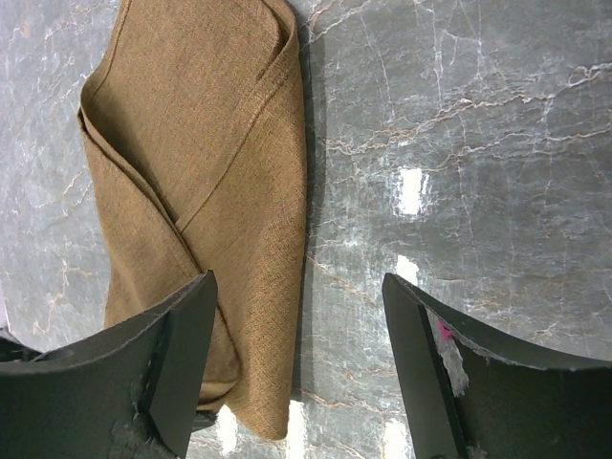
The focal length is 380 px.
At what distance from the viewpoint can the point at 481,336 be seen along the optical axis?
0.085m

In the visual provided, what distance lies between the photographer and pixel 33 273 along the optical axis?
1.677 feet

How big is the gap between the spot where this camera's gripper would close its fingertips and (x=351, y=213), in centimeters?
5.9

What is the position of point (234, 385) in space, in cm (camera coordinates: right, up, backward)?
(-4.3, -9.7, -23.2)

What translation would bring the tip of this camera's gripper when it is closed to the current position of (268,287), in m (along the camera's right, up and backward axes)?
(-0.018, -0.011, -0.063)

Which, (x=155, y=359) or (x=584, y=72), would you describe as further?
(x=584, y=72)

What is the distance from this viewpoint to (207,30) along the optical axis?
232 millimetres

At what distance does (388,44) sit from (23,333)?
68.8cm

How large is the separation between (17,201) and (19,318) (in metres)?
0.211

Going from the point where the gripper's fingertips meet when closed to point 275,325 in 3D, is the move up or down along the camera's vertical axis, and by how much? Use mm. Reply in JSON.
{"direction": "down", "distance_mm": 34}

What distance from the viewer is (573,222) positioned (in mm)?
137

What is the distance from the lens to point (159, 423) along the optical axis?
0.090m

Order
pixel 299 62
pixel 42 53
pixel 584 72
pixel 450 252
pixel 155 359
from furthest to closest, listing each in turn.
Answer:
1. pixel 42 53
2. pixel 299 62
3. pixel 450 252
4. pixel 584 72
5. pixel 155 359

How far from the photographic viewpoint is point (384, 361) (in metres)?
0.196

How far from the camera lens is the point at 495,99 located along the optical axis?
146 mm

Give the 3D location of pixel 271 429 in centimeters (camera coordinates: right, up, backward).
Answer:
(-2.0, -11.9, -22.2)

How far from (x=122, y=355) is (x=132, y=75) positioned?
0.275 meters

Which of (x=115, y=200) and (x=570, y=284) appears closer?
(x=570, y=284)

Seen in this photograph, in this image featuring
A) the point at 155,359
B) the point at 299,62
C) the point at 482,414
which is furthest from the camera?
the point at 299,62

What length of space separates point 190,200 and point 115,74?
13.2 cm

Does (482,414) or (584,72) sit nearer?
(482,414)

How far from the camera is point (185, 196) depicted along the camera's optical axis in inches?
10.56

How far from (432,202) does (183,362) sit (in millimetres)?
121

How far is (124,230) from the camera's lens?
0.306 m

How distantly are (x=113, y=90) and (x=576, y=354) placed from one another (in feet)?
1.148

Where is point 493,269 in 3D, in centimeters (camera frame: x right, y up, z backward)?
(8.0, -1.6, -15.6)

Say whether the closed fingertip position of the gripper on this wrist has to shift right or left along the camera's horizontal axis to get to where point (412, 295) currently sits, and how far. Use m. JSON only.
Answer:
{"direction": "right", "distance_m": 0.035}
